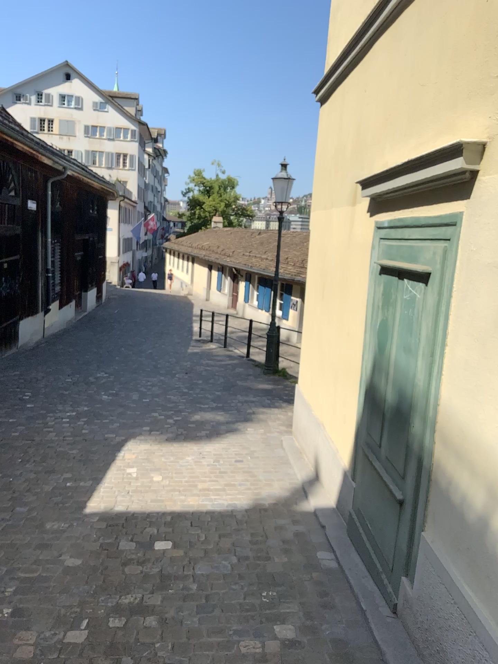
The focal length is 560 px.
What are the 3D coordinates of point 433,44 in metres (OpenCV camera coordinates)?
(0.85, -1.32, 2.58)

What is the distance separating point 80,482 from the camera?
4.36 m

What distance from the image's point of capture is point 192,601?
271cm

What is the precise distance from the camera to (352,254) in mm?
3975

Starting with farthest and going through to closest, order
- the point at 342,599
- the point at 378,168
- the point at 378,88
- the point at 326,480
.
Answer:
the point at 326,480 → the point at 378,88 → the point at 378,168 → the point at 342,599

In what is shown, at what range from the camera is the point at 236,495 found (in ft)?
14.0

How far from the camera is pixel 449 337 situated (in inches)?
87.0

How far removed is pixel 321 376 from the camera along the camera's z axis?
468 centimetres

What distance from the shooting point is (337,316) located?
4.36 m

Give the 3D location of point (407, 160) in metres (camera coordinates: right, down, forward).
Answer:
(0.77, -0.82, 2.72)

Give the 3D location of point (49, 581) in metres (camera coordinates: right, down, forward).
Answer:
(-1.04, 1.30, 2.89)

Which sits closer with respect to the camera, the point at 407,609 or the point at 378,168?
the point at 407,609

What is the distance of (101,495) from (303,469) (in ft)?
5.59

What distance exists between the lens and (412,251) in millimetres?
2668

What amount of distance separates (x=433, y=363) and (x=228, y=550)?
1790 millimetres

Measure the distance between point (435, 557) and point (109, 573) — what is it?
5.65ft

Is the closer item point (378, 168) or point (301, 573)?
point (301, 573)

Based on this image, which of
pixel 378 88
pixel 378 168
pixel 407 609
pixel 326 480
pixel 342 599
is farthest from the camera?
pixel 326 480

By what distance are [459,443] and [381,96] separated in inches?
91.3

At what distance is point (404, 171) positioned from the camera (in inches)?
109

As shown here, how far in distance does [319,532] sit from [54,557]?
1.62m

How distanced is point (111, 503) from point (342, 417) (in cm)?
178

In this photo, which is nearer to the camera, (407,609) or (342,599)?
(407,609)
